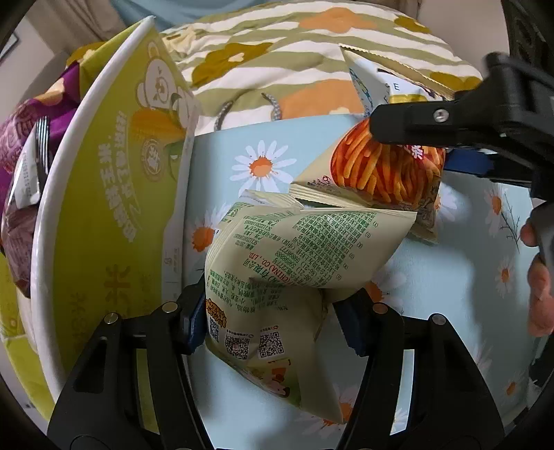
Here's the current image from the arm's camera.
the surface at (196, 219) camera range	167 millimeters
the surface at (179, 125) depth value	154 millimeters
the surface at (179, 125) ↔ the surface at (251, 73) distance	388 millimeters
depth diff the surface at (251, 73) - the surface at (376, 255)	373 millimeters
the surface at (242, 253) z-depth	70 millimeters
